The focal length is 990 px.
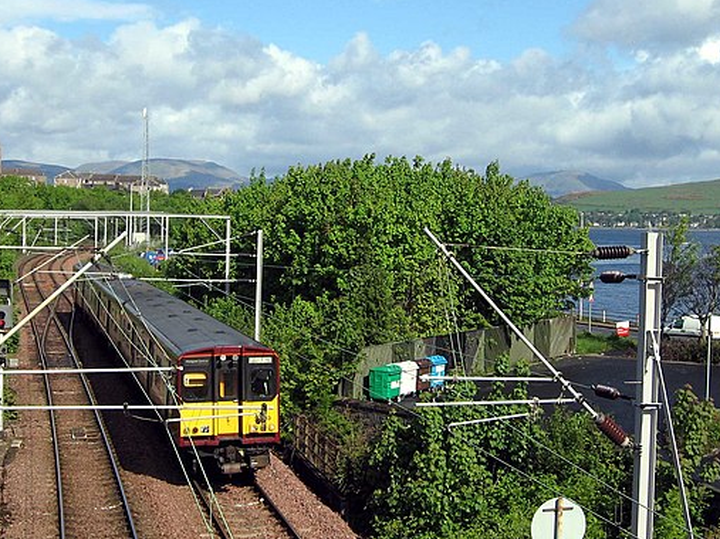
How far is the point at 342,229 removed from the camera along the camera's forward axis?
1499 inches

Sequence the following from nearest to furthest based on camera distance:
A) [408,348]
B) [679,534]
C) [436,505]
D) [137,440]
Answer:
[679,534]
[436,505]
[137,440]
[408,348]

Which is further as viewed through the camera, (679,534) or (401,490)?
(401,490)

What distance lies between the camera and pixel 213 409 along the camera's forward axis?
2154cm

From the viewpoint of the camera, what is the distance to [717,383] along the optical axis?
36222mm

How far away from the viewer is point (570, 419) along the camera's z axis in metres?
20.8

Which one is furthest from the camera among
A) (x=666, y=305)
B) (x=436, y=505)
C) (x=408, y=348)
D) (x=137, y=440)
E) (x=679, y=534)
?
(x=666, y=305)

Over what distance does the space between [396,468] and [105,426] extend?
11126 mm

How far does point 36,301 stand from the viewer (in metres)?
56.2

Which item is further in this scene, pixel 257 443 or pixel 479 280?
pixel 479 280

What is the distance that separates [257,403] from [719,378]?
22.4 meters

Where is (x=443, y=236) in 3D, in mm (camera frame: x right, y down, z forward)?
(3512, -1398, 41239)

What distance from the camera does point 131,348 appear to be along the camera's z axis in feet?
94.1

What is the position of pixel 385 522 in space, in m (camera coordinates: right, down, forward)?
(0.51, 5.05, 19.63)

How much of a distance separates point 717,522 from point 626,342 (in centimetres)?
2953

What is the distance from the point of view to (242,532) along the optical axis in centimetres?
1946

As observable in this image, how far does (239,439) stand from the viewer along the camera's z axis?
2172 centimetres

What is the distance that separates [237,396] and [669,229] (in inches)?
1221

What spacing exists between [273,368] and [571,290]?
75.7 feet

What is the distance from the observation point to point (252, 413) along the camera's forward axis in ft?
71.6

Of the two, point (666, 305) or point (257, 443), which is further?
point (666, 305)

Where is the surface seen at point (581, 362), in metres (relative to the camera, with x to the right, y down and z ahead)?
(9.49, 3.98, 42.06)

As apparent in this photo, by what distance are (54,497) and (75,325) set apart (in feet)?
95.5
